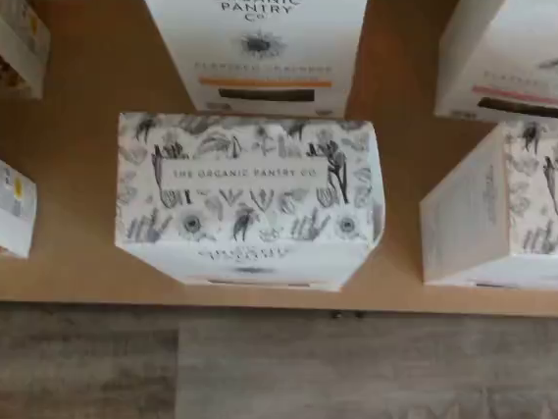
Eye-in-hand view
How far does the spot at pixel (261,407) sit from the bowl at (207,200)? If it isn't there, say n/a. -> n/a
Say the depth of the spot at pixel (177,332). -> around 51.2 centimeters
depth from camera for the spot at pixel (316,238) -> around 27.1 centimeters
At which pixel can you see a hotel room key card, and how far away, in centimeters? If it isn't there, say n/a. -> n/a
